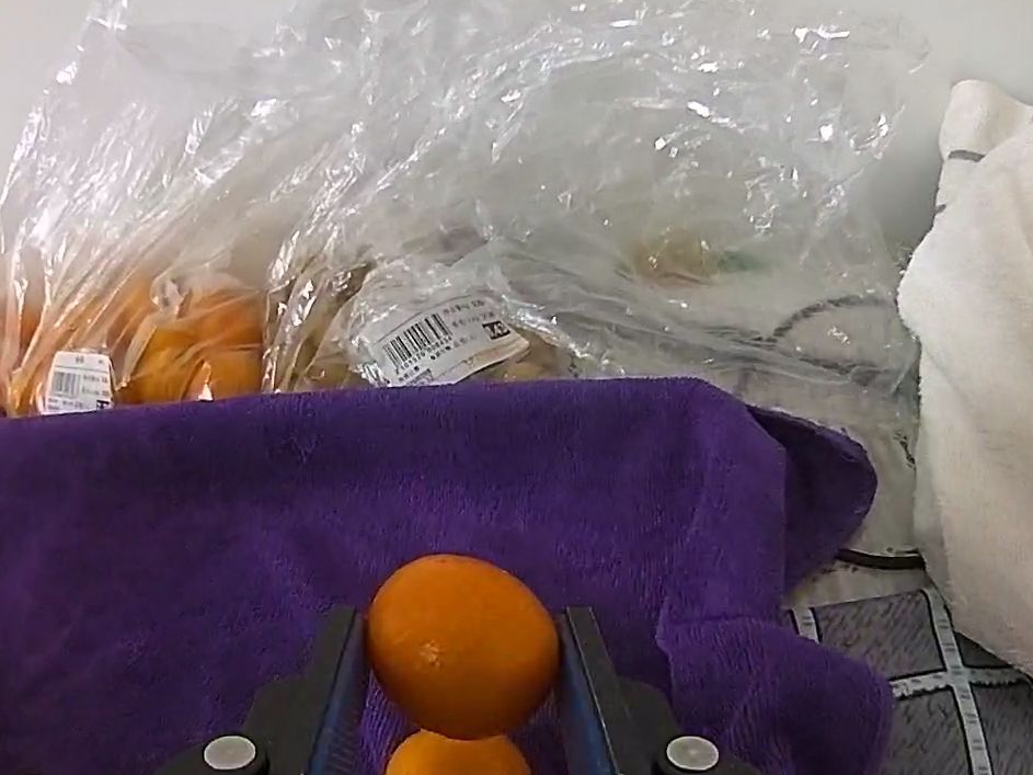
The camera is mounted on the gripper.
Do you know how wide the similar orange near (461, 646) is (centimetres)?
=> 3
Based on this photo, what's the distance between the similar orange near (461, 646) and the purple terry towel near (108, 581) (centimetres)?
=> 18
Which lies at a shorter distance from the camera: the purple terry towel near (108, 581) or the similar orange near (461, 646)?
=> similar orange
